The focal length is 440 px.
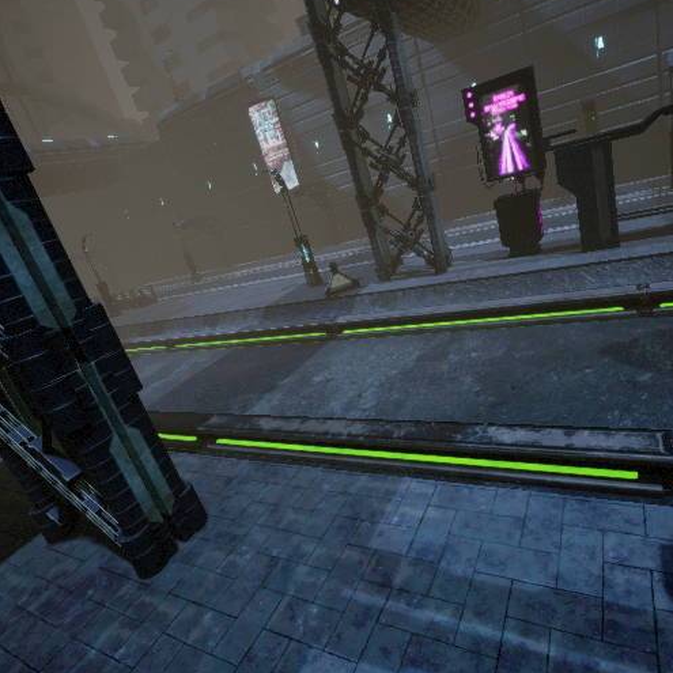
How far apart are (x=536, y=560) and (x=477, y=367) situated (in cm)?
697

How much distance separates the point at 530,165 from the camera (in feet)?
47.1

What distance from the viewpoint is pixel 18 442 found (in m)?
6.74

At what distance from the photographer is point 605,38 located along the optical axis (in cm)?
2107

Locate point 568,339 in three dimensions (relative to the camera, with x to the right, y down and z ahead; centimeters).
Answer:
(619, 6, 1109)

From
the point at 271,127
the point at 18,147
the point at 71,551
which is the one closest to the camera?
the point at 18,147

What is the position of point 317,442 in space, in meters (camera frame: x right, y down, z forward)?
(-0.37, 2.30, 9.60)

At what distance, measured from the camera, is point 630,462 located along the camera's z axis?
235 inches

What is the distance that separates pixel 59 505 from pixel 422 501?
5.64 m

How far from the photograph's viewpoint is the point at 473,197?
2772 centimetres

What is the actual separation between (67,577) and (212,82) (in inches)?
2165

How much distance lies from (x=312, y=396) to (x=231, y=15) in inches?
2077

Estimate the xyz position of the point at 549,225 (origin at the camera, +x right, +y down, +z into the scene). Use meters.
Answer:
(9.81, -5.11, 19.09)

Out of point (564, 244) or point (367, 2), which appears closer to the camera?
point (367, 2)

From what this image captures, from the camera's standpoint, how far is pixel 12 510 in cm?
947

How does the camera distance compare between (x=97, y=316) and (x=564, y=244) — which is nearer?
(x=97, y=316)

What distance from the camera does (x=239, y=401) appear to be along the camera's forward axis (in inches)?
548

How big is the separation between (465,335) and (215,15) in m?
50.3

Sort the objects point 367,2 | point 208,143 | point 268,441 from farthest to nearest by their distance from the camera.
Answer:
1. point 208,143
2. point 367,2
3. point 268,441

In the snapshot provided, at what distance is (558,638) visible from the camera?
3.86 metres

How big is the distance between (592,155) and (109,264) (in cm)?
4962

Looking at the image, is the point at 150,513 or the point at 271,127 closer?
the point at 150,513

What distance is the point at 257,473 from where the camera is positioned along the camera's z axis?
788 centimetres
